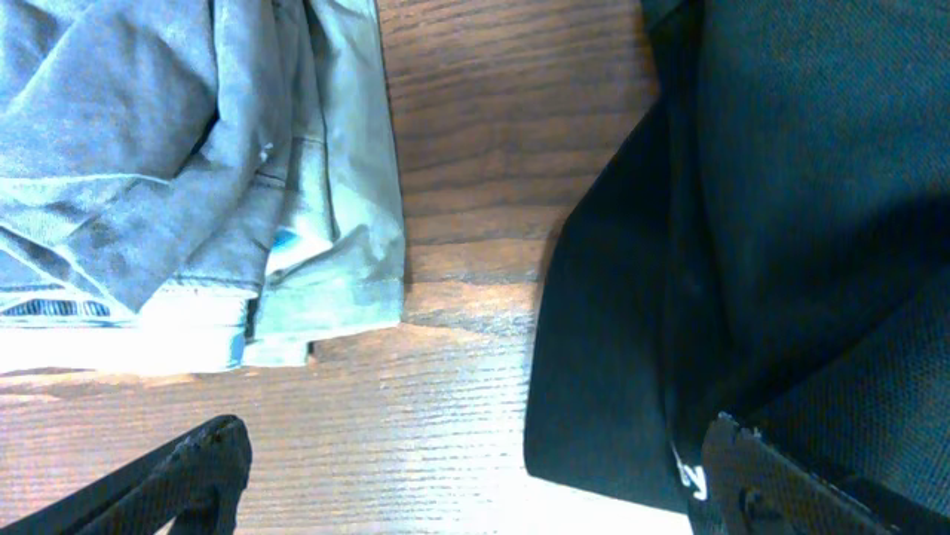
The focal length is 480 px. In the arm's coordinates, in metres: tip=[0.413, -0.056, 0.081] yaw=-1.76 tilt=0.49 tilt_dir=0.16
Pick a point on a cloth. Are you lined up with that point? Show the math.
Cloth: at (196, 128)
Spot straight below the gripper: (518, 357)
Error right in the image ≈ -0.081 m
Error up in the image ≈ 0.070 m
Image right, in the arm's axes = (cos(yaw), sin(yaw)) = (cos(-1.76), sin(-1.76)) = (-0.188, -0.982)
Image up, in the arm's axes = (-sin(yaw), cos(yaw)) = (0.982, -0.188)
Move = error right * image right + error up * image up = -0.081 * (-0.188, -0.982) + 0.070 * (0.982, -0.188) = (0.084, 0.066) m
Target = tip + move = (0.413, -0.056) + (0.084, 0.066) = (0.497, 0.010) m
Distance to move = sqrt(0.084^2 + 0.066^2) = 0.107 m
Lined up (within 0.02 m)? 0.107 >= 0.02, so no
